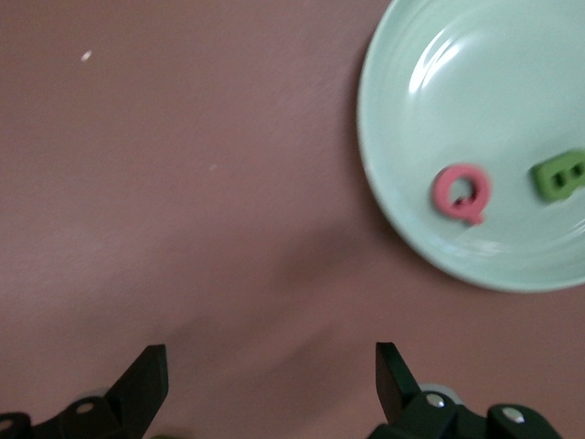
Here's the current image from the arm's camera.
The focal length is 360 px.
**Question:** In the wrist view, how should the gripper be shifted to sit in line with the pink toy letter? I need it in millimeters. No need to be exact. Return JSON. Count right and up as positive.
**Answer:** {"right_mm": 114, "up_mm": 61}

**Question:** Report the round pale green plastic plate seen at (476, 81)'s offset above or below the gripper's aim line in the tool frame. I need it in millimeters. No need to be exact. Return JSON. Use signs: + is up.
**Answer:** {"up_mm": 136}

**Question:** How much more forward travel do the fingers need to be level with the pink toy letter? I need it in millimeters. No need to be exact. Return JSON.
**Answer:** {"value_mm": 51}

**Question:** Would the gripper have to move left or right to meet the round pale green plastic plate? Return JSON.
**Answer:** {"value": "right"}

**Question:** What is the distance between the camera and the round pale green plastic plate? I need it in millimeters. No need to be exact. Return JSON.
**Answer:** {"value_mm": 207}

